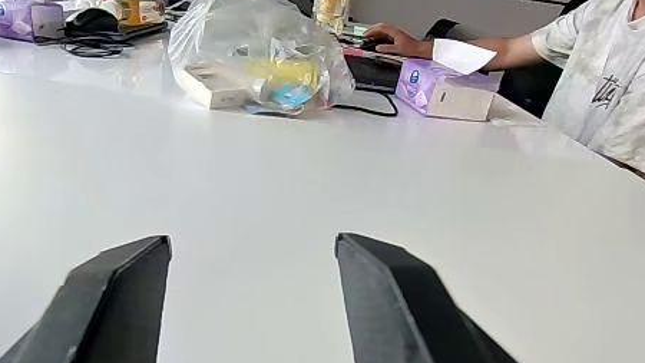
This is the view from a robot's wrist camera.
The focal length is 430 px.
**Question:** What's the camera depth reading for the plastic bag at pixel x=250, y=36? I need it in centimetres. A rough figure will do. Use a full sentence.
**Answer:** The picture puts the plastic bag at pixel x=250, y=36 at a depth of 58 cm.

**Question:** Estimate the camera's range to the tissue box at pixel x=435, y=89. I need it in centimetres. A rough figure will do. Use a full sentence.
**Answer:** Looking through the camera, the tissue box at pixel x=435, y=89 is about 66 cm away.

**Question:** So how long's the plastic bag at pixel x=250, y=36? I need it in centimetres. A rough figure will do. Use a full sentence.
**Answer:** The estimated length of the plastic bag at pixel x=250, y=36 is 26 cm.

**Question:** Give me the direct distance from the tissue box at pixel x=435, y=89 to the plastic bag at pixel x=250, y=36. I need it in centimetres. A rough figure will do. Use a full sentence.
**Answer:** The straight-line distance between the tissue box at pixel x=435, y=89 and the plastic bag at pixel x=250, y=36 is 29 cm.

